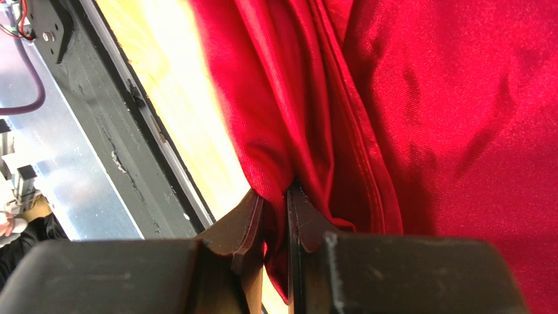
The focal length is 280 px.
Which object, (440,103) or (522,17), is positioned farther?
(440,103)

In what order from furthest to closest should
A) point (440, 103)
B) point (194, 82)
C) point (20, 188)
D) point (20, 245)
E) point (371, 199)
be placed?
point (20, 245), point (20, 188), point (194, 82), point (371, 199), point (440, 103)

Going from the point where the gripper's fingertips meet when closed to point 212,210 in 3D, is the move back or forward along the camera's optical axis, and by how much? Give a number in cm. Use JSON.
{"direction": "forward", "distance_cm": 8.8}

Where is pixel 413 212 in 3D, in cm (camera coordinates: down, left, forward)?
(2.6, -6.3, 12.8)

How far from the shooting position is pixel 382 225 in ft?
0.437

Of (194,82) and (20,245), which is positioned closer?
(194,82)

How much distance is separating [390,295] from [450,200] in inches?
4.14

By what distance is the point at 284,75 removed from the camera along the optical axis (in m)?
0.117

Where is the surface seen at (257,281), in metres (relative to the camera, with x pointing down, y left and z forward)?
(0.045, 0.006, 0.101)

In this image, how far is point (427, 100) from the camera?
10.9 cm

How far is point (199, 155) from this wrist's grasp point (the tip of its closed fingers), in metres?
0.093

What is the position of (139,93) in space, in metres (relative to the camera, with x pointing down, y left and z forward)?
(-0.058, 0.126, 0.259)

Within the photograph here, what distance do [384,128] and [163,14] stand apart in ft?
0.526

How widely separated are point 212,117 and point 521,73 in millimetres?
160

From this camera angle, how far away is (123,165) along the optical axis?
30.1cm

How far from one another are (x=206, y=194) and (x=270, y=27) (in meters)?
0.155

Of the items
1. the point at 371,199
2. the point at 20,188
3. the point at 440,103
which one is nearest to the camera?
the point at 440,103

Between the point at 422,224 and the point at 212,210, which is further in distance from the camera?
the point at 212,210

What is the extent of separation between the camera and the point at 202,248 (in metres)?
0.039

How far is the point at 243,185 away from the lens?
0.199 m

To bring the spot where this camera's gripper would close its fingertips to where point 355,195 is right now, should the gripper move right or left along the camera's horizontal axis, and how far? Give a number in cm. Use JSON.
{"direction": "right", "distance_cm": 4.0}

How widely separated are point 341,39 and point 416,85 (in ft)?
0.120

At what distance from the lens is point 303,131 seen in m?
0.122

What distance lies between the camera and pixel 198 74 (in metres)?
0.186

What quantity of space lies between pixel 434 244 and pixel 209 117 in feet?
0.584

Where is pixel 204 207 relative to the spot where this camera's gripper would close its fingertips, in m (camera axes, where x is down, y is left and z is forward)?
(0.029, 0.064, 0.105)

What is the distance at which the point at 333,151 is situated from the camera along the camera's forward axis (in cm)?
13.5
